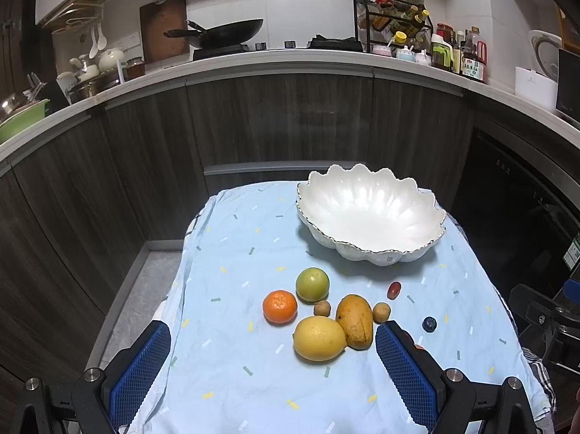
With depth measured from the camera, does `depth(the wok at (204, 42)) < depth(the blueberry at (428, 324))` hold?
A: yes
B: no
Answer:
B
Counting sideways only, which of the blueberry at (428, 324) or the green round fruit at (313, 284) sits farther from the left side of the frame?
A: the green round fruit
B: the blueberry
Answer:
B
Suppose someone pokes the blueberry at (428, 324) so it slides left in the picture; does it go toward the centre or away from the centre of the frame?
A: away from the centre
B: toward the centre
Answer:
B
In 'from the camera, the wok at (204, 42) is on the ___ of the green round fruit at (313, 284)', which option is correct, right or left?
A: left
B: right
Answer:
A
